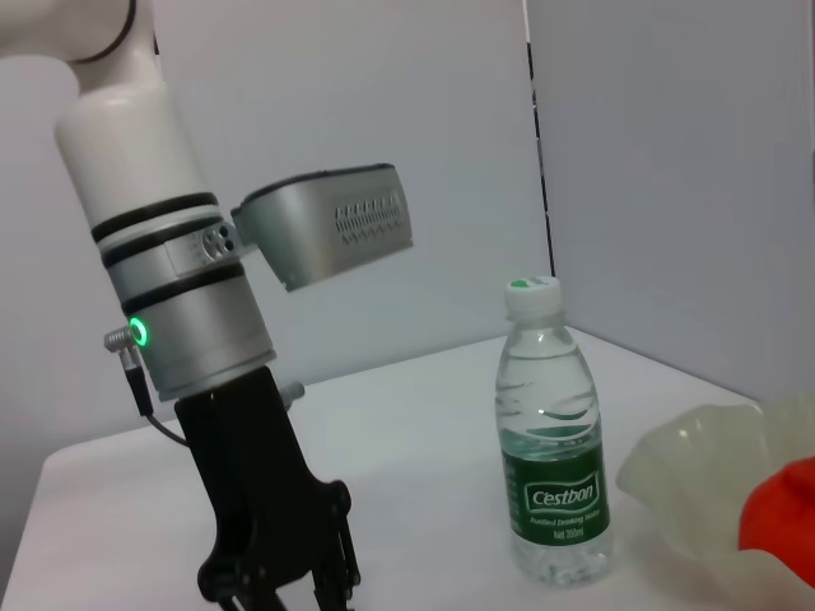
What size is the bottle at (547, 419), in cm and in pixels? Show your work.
True span ≈ 18.0 cm
Edge pixels: (533, 279), (565, 584)
Span in pixels = √((565 − 533)² + (584 − 279)²) = 307 px
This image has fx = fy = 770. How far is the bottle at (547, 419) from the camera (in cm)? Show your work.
Depth = focal length × true span ÷ span in pixels = 770 × 18.0 ÷ 307 = 45.1 cm
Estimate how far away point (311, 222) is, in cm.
34.7
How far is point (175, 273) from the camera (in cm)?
34.2
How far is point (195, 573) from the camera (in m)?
0.533
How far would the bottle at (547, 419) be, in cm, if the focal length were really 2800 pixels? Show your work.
Depth = focal length × true span ÷ span in pixels = 2800 × 18.0 ÷ 307 = 164.2 cm
